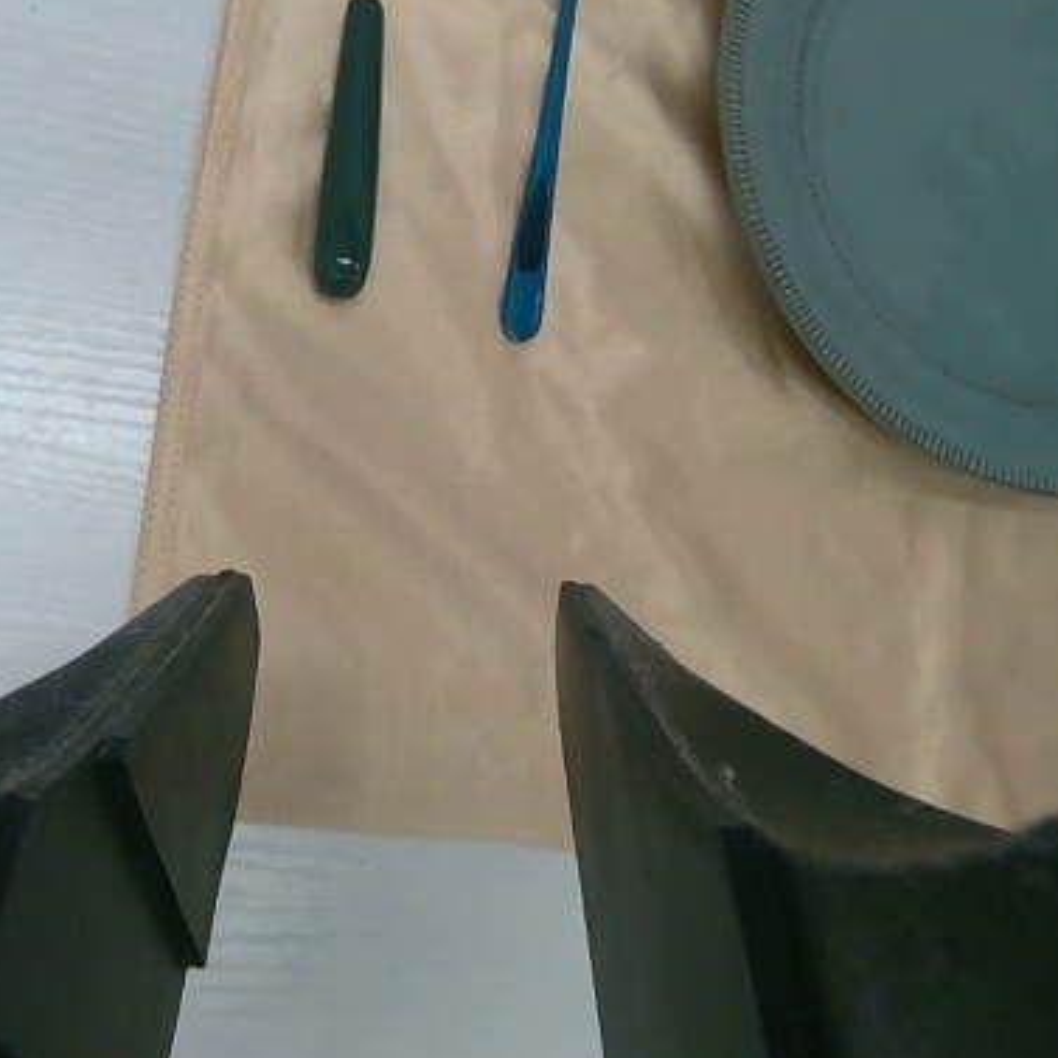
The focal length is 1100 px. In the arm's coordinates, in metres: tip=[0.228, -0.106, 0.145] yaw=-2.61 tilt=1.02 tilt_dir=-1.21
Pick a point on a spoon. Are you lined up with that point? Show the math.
Spoon: at (523, 270)
Spot straight below the gripper: (284, 595)
Offset right in the picture ≈ 0.063 m
Offset up in the picture ≈ 0.089 m
Picture right, in the arm's axes = (cos(yaw), sin(yaw)) = (cos(-2.61), sin(-2.61)) = (-0.862, -0.507)
Picture up, in the arm's axes = (-sin(yaw), cos(yaw)) = (0.507, -0.862)
Move = offset right · picture right + offset up · picture up = 0.063 · (-0.862, -0.507) + 0.089 · (0.507, -0.862) = (-0.009, -0.109) m
New position = tip + move = (0.228, -0.106) + (-0.009, -0.109) = (0.219, -0.215) m
Distance to move = √((-0.009)² + (-0.109)²) = 0.109 m
Lined up (within 0.02 m)? 0.109 ≥ 0.02, so no
